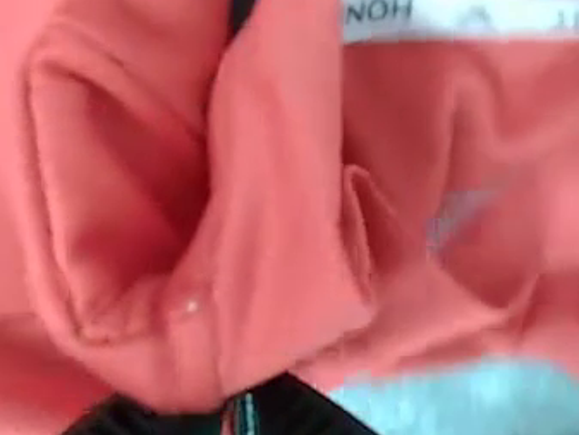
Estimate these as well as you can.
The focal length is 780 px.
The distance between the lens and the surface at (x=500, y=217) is 15 centimeters.
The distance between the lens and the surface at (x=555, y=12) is 13 centimeters.
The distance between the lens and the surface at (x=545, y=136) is 14 centimeters.
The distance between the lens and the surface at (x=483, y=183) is 15 centimeters.
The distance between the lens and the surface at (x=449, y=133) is 14 centimeters.
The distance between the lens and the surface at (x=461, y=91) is 13 centimeters.
